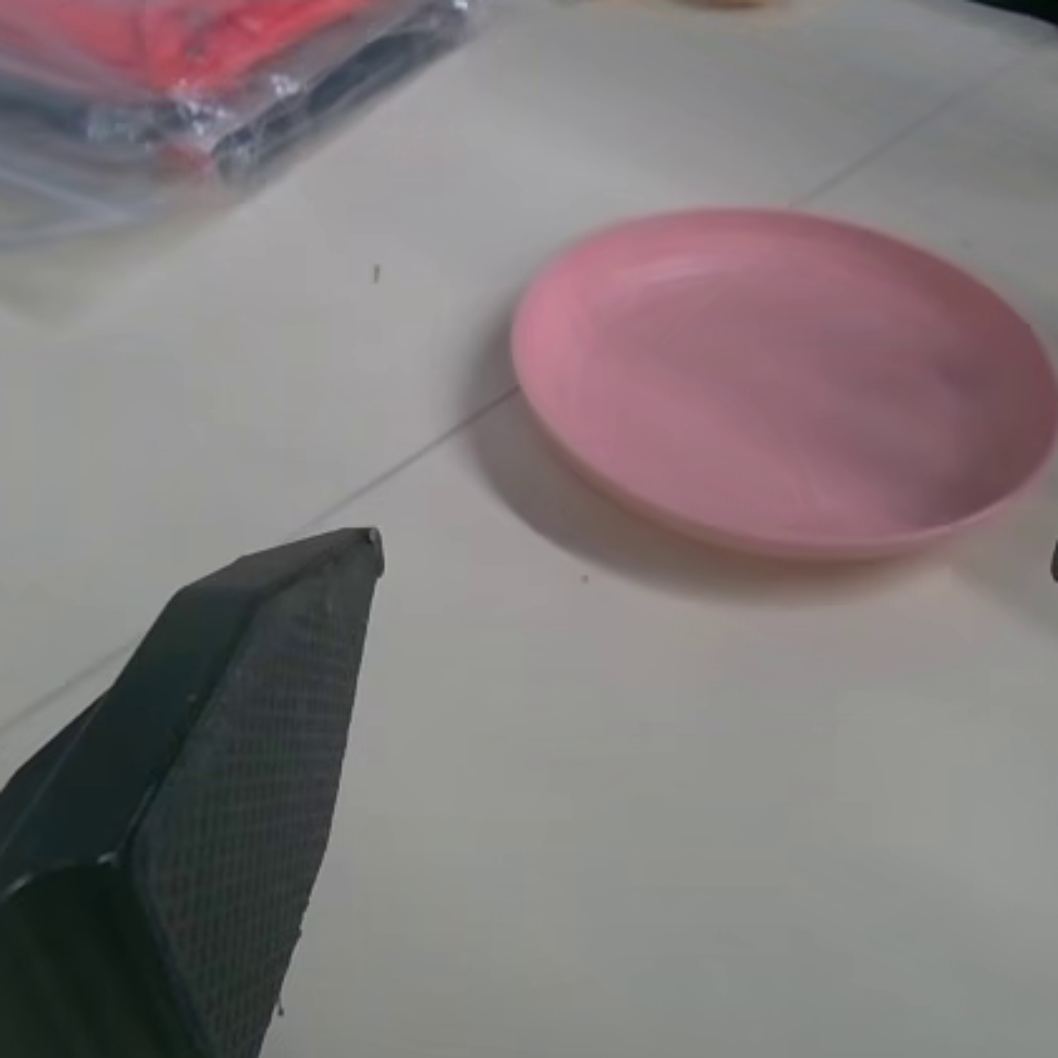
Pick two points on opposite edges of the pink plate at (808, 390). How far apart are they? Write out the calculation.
True size ≈ 18.6 cm
Edges: (512, 331), (1056, 440)
Size in pixels = √((1056 - 512)² + (440 - 331)²) = 555 px
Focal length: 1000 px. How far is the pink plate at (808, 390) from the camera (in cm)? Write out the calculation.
Distance = focal length · true size / size in pixels = 1000 · 18.6 / 555 = 33.5 cm
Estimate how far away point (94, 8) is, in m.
0.458
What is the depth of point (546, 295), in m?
0.371
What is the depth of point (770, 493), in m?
0.323
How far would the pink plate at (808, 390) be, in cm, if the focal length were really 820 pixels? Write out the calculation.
Distance = focal length · true size / size in pixels = 820 · 18.6 / 555 = 27.5 cm
